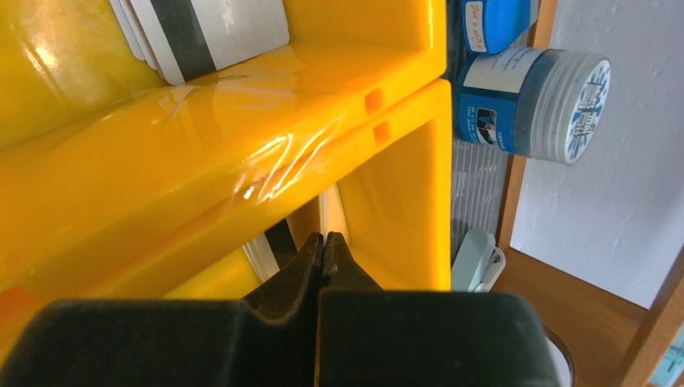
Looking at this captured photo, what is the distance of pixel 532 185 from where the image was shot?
406mm

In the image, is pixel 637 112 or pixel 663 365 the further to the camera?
pixel 637 112

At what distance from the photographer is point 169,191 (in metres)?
0.073

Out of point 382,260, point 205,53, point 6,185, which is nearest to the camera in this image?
point 6,185

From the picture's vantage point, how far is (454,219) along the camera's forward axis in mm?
309

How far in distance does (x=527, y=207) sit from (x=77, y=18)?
1.432 feet

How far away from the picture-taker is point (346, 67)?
0.361 ft

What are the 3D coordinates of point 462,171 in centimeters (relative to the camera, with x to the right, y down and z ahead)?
(9.8, -1.8, 28.7)

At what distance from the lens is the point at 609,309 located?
0.979 feet

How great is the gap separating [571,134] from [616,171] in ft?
0.744

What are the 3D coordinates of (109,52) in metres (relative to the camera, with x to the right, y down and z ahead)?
(-0.075, -0.046, 0.115)

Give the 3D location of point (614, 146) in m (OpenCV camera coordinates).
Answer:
(0.272, -0.046, 0.351)

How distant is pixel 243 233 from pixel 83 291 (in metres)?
0.033

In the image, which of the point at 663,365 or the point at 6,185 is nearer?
the point at 6,185

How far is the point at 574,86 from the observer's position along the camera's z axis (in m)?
0.183

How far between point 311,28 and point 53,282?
0.384 ft

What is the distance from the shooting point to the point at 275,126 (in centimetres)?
8.6

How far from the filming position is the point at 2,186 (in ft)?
0.285

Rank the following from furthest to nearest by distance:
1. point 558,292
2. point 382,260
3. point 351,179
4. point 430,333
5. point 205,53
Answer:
1. point 558,292
2. point 382,260
3. point 351,179
4. point 205,53
5. point 430,333

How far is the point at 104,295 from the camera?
0.071 metres

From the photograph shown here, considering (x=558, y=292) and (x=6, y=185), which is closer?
(x=6, y=185)

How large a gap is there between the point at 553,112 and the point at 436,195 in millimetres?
101

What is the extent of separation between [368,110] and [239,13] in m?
0.069
